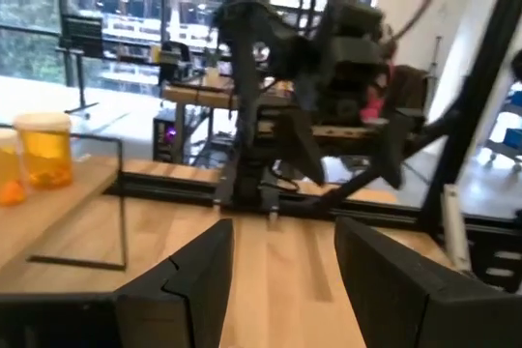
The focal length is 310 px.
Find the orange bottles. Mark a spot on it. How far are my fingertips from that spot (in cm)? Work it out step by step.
Where the fingertips would meet: pixel (283, 231), depth ≈ 11.0 cm
Orange bottles: pixel (43, 150), depth ≈ 27.5 cm
Forward = object depth - fingertip depth = 27.5 - 11.0 = 16.5 cm
Right of the fingertips ≈ -19.7 cm
Down from the fingertips ≈ -4.3 cm
Distance = sqrt(forward^2 + right^2 + down^2) = sqrt(16.5^2 + (-19.7)^2 + (-4.3)^2) = 26.1 cm
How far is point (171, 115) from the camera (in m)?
2.534
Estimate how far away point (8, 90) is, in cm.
383.9
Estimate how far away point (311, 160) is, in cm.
28.4
